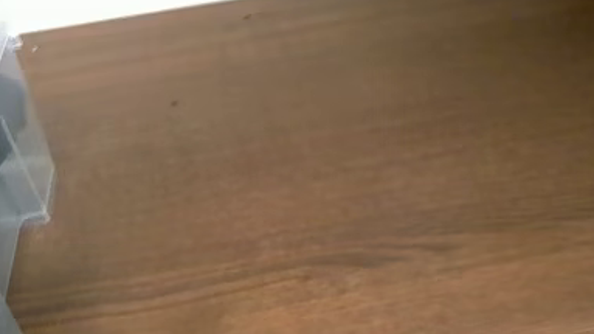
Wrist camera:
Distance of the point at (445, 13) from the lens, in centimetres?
57.5 centimetres
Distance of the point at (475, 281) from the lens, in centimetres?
31.5 centimetres
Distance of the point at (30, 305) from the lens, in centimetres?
30.3 centimetres
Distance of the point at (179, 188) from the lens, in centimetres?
37.9 centimetres
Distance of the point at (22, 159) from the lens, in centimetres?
32.5 centimetres
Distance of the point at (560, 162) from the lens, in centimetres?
39.5 centimetres
